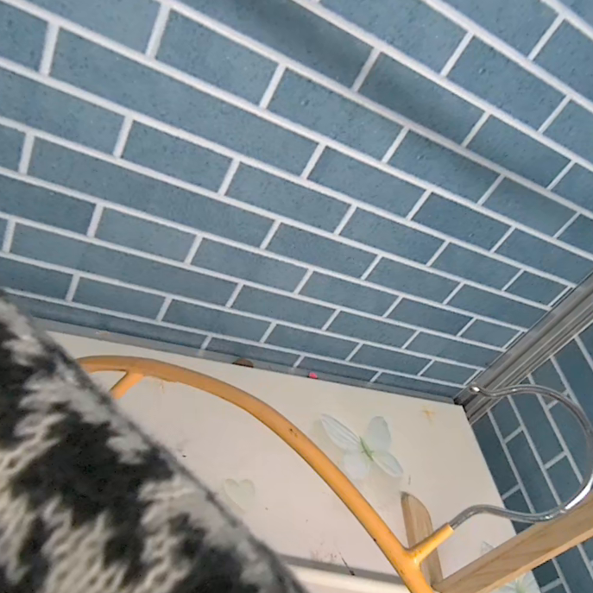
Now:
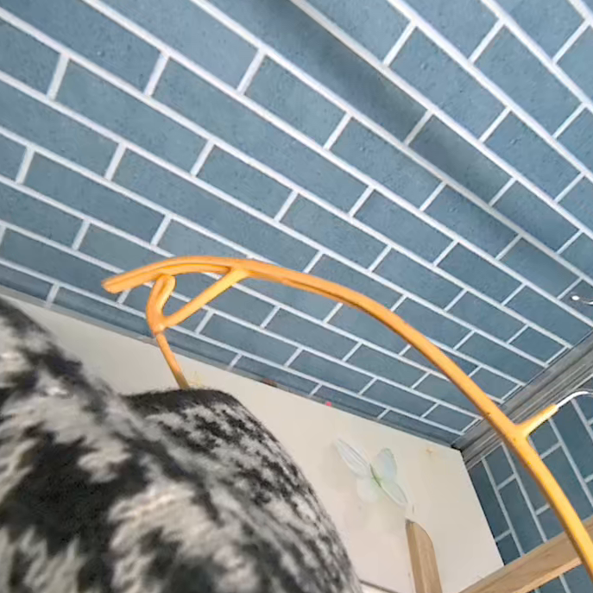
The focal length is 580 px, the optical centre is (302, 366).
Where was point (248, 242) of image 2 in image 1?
[194, 221]
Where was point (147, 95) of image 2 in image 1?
[44, 74]
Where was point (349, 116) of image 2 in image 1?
[282, 66]
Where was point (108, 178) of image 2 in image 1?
[23, 172]
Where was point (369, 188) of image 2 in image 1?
[321, 145]
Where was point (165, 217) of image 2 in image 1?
[96, 205]
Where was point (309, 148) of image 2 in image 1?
[243, 109]
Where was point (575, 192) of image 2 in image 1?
[561, 119]
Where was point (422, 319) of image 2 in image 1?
[403, 278]
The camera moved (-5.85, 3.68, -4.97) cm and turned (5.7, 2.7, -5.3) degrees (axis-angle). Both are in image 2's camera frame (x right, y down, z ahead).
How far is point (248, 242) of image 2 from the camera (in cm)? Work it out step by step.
Same point in image 1: (194, 221)
Lens distortion: small, but non-square pixels can throw off triangulation
Estimated depth ≈ 59.0 cm
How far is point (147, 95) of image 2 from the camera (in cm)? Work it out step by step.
Same point in image 1: (44, 74)
Lens distortion: small, but non-square pixels can throw off triangulation
Estimated depth ≈ 45.8 cm
